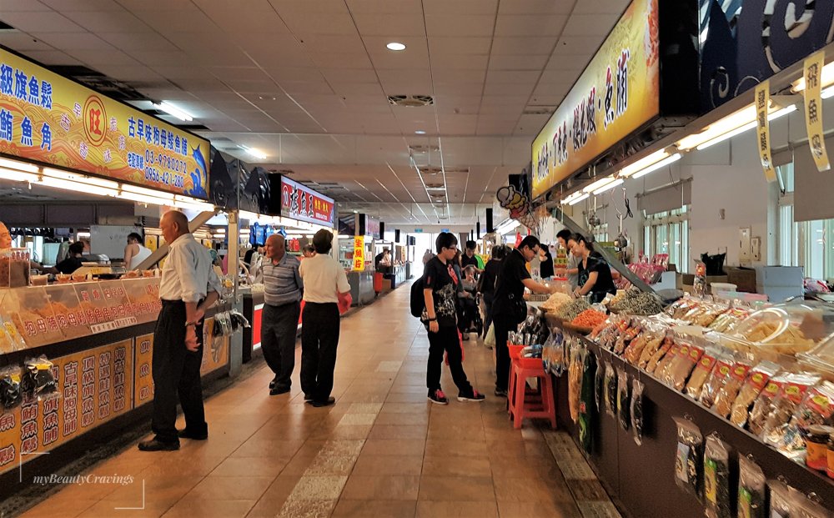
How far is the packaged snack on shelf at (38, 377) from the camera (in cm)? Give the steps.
Opposite edges: (40, 356), (40, 399)
Actual span ≈ 25.1 cm
Span in pixels = 399 - 356 = 43 px
Focal length ≈ 560 px
Distance from the camera = focal length * actual span / span in pixels = 560 * 25.1 / 43 = 326.9 cm
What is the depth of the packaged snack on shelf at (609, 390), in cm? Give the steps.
Opposite edges: (610, 363), (610, 415)
Actual span ≈ 27.8 cm
Span in pixels = 415 - 363 = 52 px
Distance from the camera = focal length * actual span / span in pixels = 560 * 27.8 / 52 = 299.4 cm
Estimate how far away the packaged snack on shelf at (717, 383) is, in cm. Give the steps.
Opposite edges: (730, 357), (703, 405)
Actual span ≈ 20.4 cm
Span in pixels = sqrt((730 - 703)^2 + (405 - 357)^2) = 55 px
Distance from the camera = focal length * actual span / span in pixels = 560 * 20.4 / 55 = 207.7 cm
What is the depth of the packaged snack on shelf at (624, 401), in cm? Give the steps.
Opposite edges: (624, 372), (623, 428)
Actual span ≈ 28.7 cm
Span in pixels = sqrt((624 - 623)^2 + (428 - 372)^2) = 56 px
Distance from the camera = focal length * actual span / span in pixels = 560 * 28.7 / 56 = 287.0 cm
